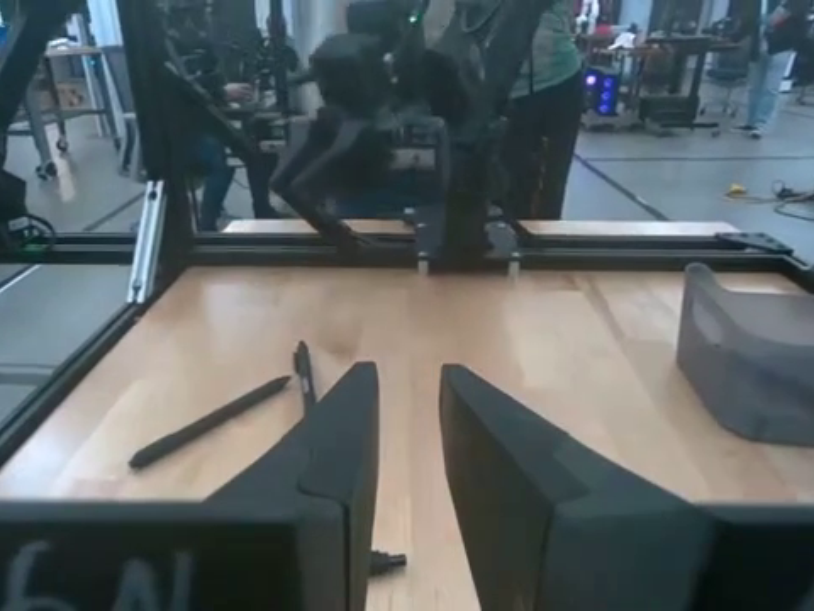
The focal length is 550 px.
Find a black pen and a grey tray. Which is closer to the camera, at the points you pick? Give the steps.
Black pen: at (165, 447), depth ≈ 38.4 cm
Grey tray: at (791, 358), depth ≈ 34.9 cm
Compare the depths: 34.9 < 38.4
Closer: grey tray
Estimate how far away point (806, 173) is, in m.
3.907
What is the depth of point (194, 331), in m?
0.548
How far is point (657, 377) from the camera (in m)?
0.455
